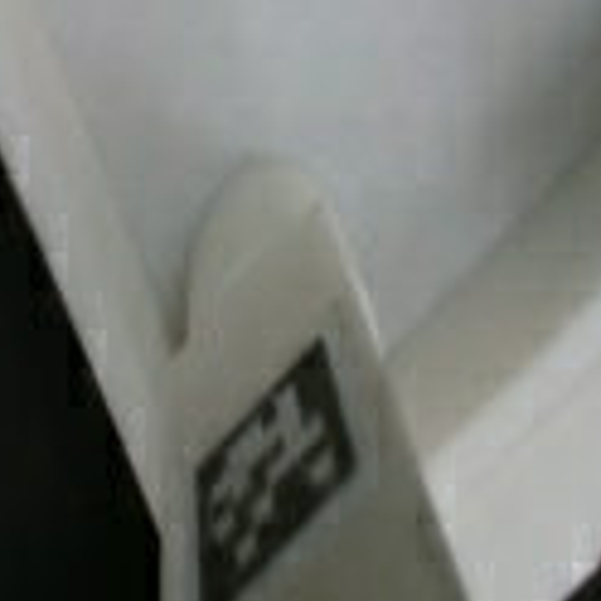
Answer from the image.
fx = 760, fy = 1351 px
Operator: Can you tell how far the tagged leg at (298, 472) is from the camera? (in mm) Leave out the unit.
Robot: 91
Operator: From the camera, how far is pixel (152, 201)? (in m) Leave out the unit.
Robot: 0.148
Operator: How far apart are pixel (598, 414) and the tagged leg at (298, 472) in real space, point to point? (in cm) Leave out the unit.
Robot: 7.1
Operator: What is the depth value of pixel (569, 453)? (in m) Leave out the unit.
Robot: 0.141
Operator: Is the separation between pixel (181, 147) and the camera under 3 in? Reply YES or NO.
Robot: NO.
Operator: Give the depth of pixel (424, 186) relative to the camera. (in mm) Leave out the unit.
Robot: 156
